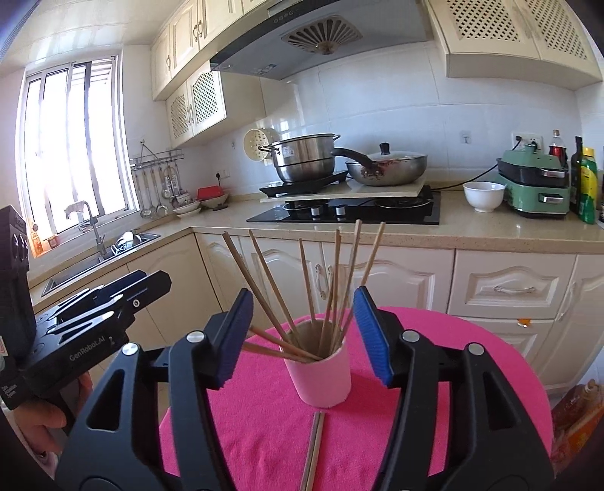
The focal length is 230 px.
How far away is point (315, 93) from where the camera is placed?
112.6 cm

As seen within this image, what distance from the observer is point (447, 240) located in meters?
0.499

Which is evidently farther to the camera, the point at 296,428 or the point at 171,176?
the point at 171,176

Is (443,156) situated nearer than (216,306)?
Yes

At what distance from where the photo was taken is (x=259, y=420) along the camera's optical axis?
0.794ft

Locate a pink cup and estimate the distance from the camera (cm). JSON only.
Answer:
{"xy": [321, 378], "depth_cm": 23.1}

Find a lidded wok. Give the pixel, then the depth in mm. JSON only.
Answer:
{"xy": [389, 166], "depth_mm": 695}

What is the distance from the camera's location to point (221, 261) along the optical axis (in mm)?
1140

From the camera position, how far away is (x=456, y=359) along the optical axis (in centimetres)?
6.5

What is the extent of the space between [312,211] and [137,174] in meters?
1.389

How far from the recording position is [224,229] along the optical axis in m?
1.001

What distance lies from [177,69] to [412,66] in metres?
1.373

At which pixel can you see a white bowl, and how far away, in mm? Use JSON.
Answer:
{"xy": [483, 195], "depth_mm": 539}

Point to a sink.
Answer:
(102, 261)

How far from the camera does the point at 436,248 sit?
0.526m

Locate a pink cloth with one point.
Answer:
[489, 328]

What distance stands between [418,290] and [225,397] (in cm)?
55.9

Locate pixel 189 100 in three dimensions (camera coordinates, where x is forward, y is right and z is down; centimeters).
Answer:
(125.8, -77.8, -90.0)

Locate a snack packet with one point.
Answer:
(578, 412)

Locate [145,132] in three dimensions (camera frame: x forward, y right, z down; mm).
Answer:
(1350, -1199, -759)

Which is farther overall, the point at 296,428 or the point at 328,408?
the point at 328,408

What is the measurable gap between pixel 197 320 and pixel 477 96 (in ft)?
6.183

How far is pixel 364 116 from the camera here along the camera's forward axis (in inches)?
40.80
